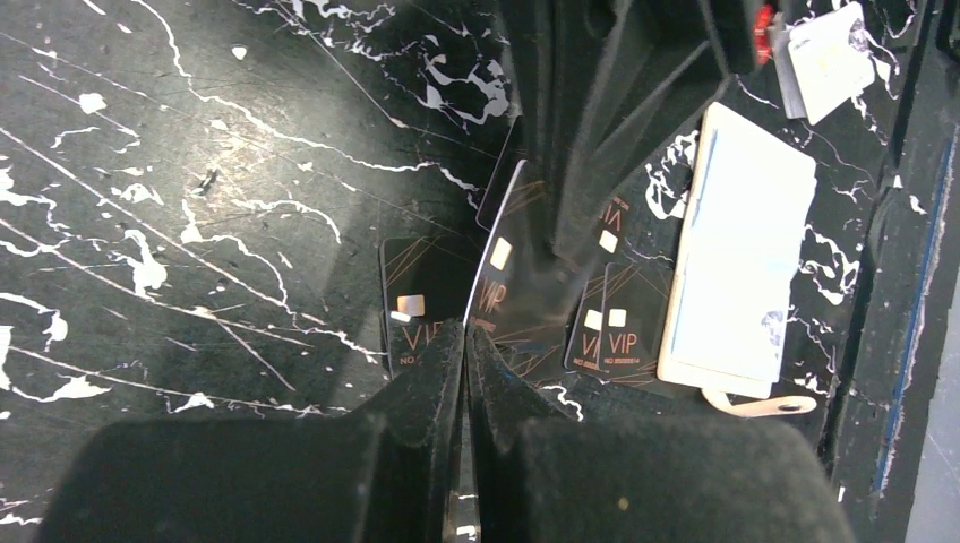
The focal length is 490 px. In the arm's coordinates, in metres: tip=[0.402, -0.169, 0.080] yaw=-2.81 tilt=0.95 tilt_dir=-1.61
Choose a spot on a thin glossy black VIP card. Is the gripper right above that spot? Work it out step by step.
Thin glossy black VIP card: at (637, 283)
Going straight down, the gripper lands at: (403, 317)
Offset right in the image ≈ 0.131 m
Offset up in the image ≈ 0.012 m
Image right, in the arm's axes = (cos(yaw), sin(yaw)) = (cos(-2.81), sin(-2.81)) = (-0.946, -0.326)
Image up, in the arm's axes = (-sin(yaw), cos(yaw)) = (0.326, -0.946)
Move = offset right * image right + offset up * image up = 0.131 * (-0.946, -0.326) + 0.012 * (0.326, -0.946) = (-0.120, -0.054) m
New position = tip + move = (0.402, -0.169) + (-0.120, -0.054) = (0.282, -0.223) m
Distance to move = sqrt((-0.120)^2 + (-0.054)^2) = 0.132 m
Lined up (within 0.02 m)? 0.132 >= 0.02, so no
